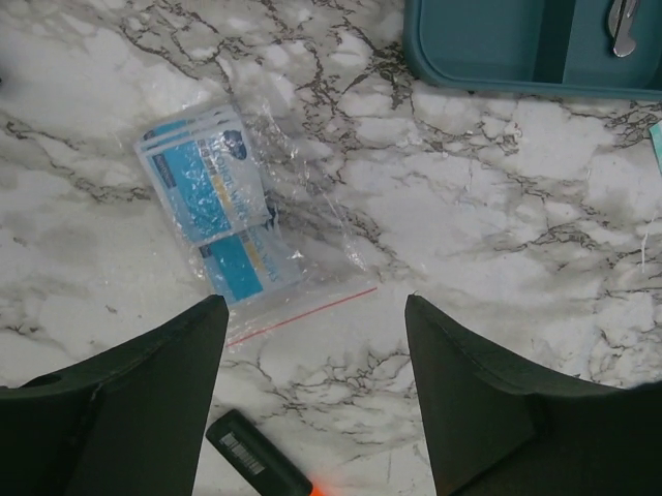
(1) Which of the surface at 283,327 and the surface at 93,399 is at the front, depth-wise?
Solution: The surface at 93,399.
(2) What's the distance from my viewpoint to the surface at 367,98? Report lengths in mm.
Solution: Roughly 206 mm from the viewpoint.
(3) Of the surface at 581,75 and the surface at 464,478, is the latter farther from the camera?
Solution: no
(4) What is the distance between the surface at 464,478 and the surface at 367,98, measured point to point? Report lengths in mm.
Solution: roughly 175 mm
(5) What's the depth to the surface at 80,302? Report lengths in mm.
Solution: Close to 212 mm.
